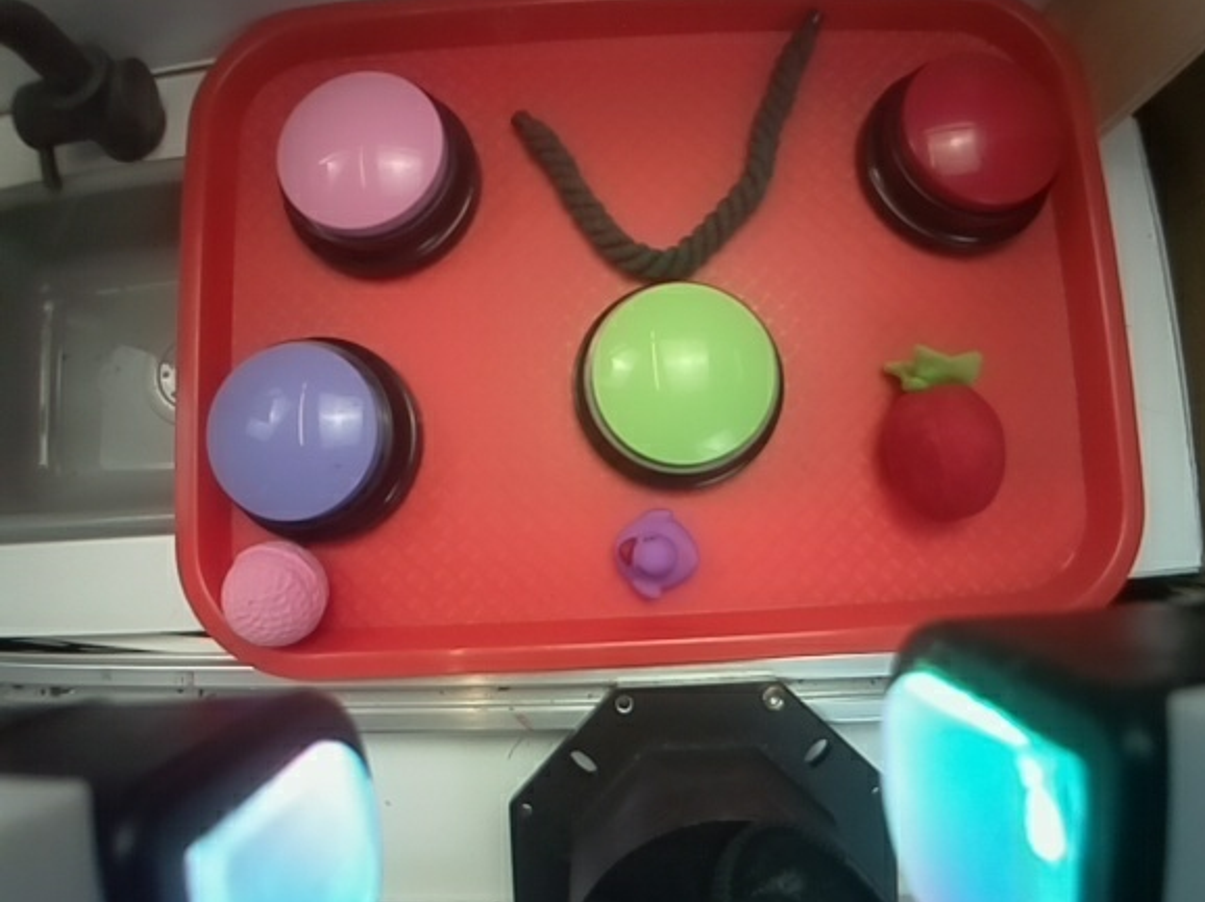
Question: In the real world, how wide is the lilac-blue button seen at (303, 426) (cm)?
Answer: around 8.2 centimetres

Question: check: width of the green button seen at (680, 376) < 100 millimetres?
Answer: yes

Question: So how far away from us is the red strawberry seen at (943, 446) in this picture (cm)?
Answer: around 27.5 centimetres

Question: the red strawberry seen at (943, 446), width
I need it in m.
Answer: around 0.048 metres

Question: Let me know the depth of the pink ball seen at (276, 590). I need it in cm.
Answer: around 27.1 centimetres

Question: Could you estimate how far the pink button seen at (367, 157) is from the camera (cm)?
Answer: around 27.8 centimetres

